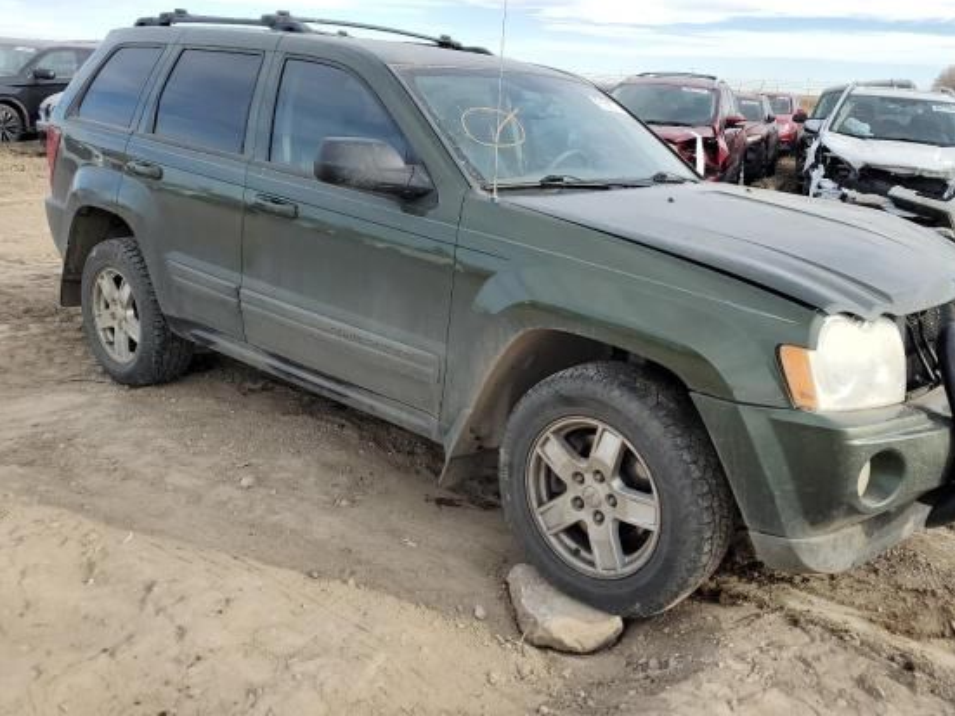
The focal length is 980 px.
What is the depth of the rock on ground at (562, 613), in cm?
311.3
